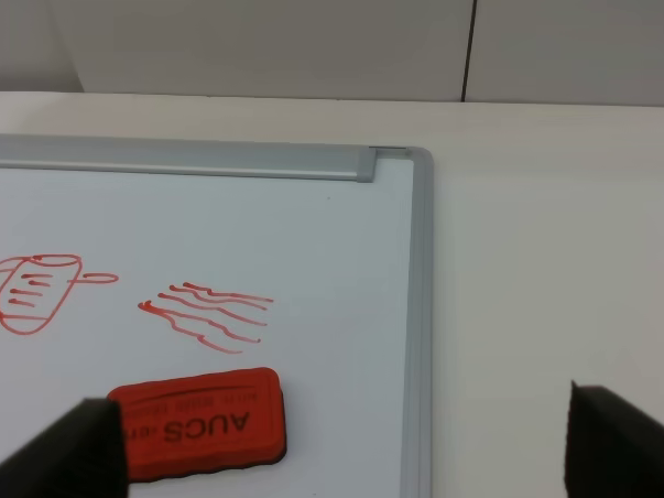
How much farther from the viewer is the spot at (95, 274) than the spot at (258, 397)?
~11.8 centimeters
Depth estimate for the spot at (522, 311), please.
~47.3 centimeters
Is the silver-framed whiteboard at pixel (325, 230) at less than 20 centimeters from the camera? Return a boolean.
false
